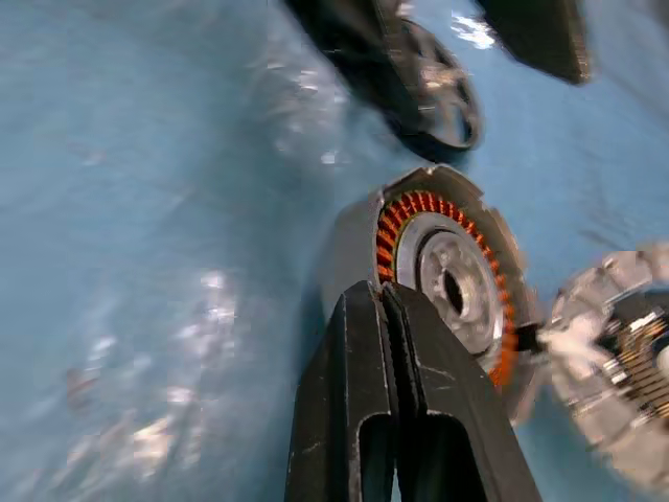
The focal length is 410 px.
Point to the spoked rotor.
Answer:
(434, 88)

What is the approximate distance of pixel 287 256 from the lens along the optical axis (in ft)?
0.55

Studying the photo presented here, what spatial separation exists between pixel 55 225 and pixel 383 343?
12.9 centimetres

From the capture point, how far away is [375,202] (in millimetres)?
126

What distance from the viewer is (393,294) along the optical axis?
8.6 centimetres

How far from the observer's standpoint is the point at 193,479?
0.397ft

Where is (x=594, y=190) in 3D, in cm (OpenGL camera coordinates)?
(18.8, 4.5, -28.8)

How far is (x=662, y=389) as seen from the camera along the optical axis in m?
0.14

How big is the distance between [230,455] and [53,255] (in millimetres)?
89

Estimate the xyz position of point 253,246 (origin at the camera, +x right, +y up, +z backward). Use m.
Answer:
(-0.031, 0.003, -0.166)

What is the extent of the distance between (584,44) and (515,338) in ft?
0.32

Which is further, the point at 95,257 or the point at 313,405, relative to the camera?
the point at 95,257

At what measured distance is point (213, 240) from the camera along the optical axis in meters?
0.16

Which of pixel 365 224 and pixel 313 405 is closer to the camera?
pixel 313 405

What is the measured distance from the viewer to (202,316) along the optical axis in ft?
0.47

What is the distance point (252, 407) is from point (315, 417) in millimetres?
84

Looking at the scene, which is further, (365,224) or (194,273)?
(194,273)

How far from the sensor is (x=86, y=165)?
157 mm
